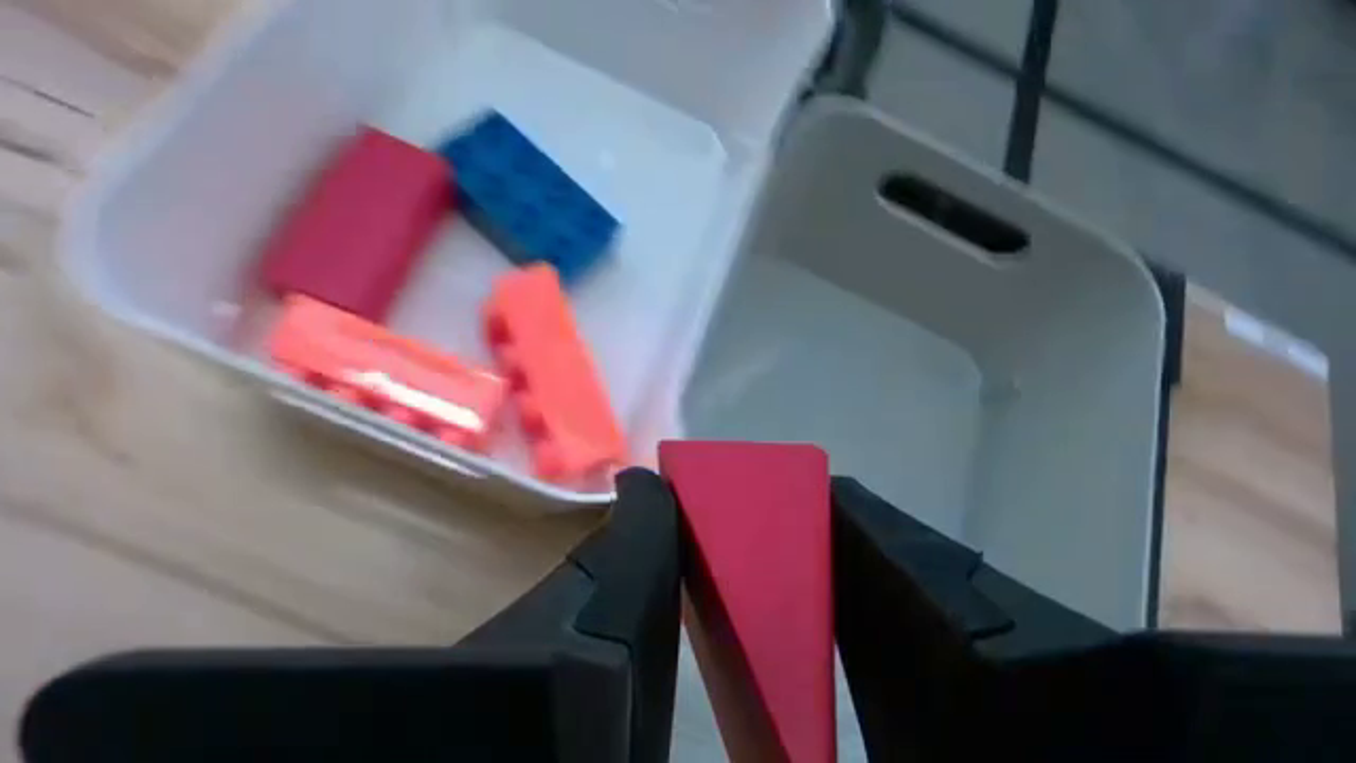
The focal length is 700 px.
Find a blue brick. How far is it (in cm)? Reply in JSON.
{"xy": [524, 202], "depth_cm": 24.1}
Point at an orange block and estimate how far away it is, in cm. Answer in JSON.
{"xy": [378, 369], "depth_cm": 19.8}
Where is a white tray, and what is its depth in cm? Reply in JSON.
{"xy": [638, 85], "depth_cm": 27.5}
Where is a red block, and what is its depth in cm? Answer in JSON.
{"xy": [350, 236], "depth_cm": 21.4}
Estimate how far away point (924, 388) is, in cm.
28.4
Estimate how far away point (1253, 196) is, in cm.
180.2
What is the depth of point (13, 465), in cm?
19.2
